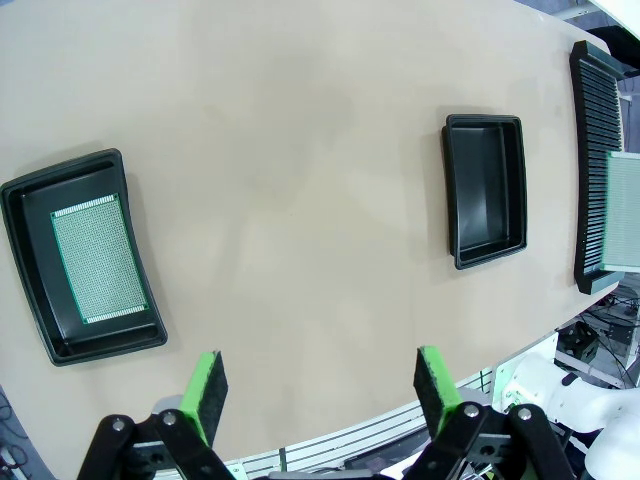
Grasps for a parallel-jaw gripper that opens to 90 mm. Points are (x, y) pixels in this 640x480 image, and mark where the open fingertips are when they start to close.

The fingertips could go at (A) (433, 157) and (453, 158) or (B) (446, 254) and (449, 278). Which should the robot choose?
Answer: A

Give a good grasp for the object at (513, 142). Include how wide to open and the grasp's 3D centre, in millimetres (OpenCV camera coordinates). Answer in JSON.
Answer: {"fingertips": [[457, 110], [463, 132]], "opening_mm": 29, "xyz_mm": [178, -156, 420]}

